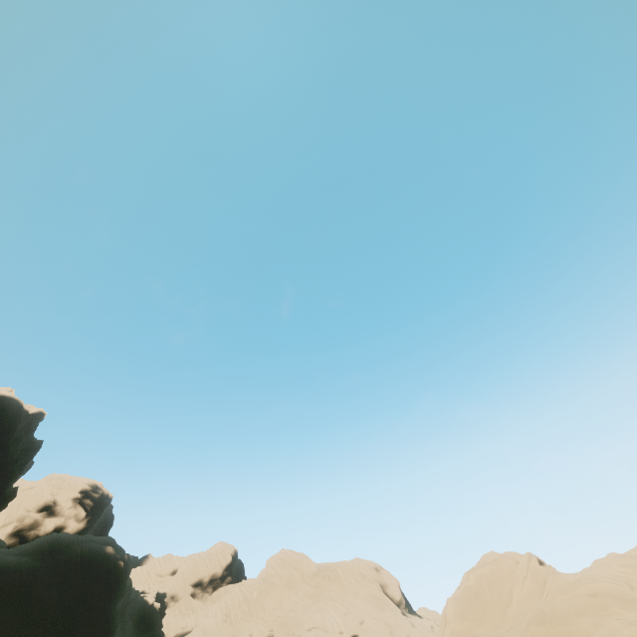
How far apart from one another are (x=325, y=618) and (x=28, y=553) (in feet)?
179

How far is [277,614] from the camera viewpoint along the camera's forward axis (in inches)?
2746

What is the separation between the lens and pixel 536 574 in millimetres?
18031

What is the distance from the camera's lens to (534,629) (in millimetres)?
14320

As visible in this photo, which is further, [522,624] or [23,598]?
[23,598]

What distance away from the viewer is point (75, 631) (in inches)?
1091

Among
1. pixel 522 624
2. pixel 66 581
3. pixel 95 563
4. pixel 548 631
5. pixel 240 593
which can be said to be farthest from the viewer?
pixel 240 593

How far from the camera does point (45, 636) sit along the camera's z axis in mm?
26328

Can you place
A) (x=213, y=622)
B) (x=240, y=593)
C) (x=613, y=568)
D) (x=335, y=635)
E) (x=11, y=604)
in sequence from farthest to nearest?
(x=240, y=593) → (x=213, y=622) → (x=335, y=635) → (x=11, y=604) → (x=613, y=568)

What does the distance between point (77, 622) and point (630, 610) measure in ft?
134

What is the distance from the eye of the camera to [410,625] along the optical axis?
5853cm

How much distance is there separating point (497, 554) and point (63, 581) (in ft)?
129

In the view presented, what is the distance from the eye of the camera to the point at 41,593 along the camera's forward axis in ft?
94.0

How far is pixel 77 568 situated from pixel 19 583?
14.4 ft

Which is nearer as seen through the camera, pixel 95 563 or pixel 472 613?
pixel 472 613

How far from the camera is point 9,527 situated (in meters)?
79.0

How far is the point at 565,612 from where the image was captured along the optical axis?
14180 mm

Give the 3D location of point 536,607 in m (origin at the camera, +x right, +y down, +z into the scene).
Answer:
(10.20, 13.50, 14.88)

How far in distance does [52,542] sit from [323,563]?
6274 cm

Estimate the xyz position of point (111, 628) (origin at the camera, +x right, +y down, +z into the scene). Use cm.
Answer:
(-1911, 2869, 2947)

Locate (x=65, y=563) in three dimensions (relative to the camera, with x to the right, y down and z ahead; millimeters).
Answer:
(-26121, 25300, 32844)

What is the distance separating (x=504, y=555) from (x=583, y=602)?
7290 millimetres

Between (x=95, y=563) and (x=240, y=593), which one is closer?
(x=95, y=563)
